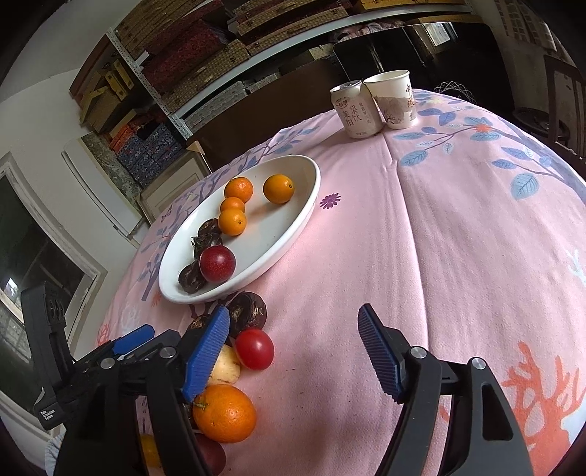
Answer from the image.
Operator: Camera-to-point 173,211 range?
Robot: about 23.4 inches
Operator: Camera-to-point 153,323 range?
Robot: about 10.7 inches
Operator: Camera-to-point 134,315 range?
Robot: about 12.7 inches
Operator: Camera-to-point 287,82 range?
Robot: about 34.3 inches
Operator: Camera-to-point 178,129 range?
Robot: about 41.3 inches
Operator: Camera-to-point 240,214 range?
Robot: about 10.8 inches
